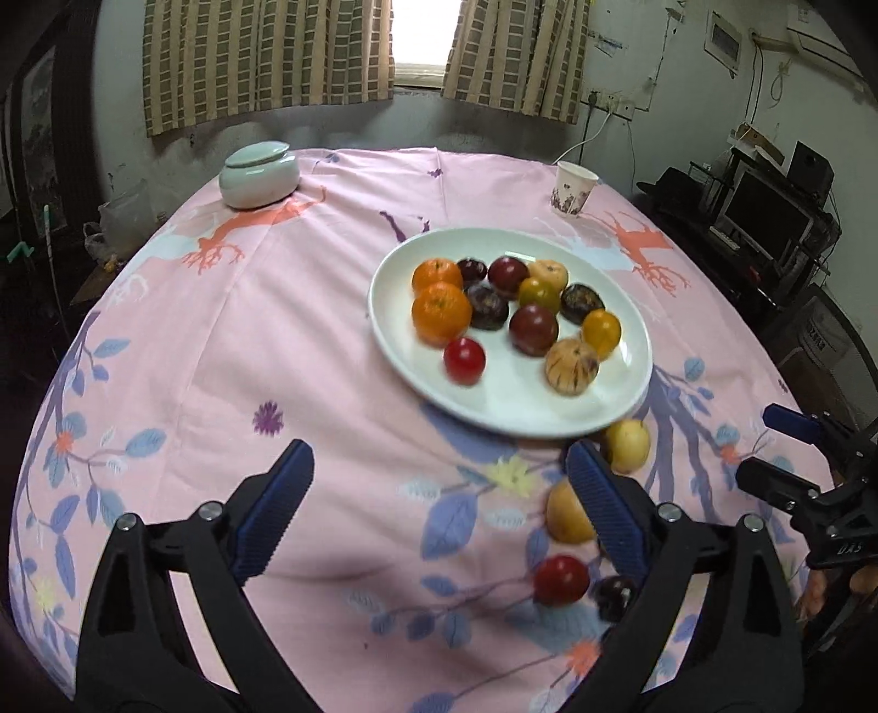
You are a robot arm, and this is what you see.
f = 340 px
Sorting by position in the frame with the highest in the image listed first, which of the paper cup or the yellow fruit at (x=568, y=523) comes first?
Answer:
The paper cup
The paper cup would end up on which side, left or right, if the picture were turned through 180°?
Answer:
Left
With the least rotation, the arm should get the paper cup off the edge of the image. Should the camera yaw left or right?
Answer:
Left
To touch the yellow fruit at (x=568, y=523), would the camera have to travel farther than the paper cup is from it?
Answer:
No
If this photo were rotated 180 degrees, which would then sit nearer the bottom edge, the paper cup or the smaller red tomato at (x=465, y=355)?
Answer:
The paper cup
Is it correct to say that the smaller red tomato at (x=465, y=355) sits nearer to the camera than the paper cup?
Answer:
Yes
